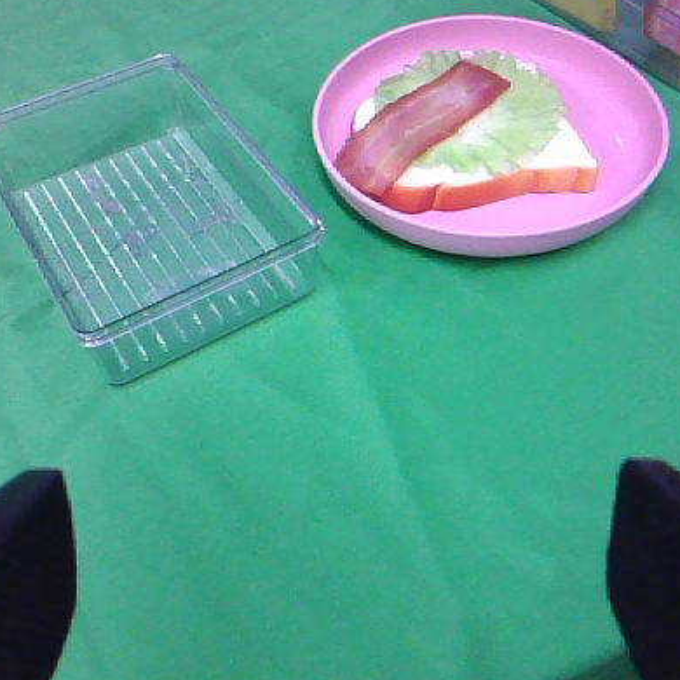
Looking at the gripper, is the bacon strip near x=436, y=108 off to its left or its right?
Right
How far must you still advance to be level with the bacon strip near x=436, y=108?
About 427 mm
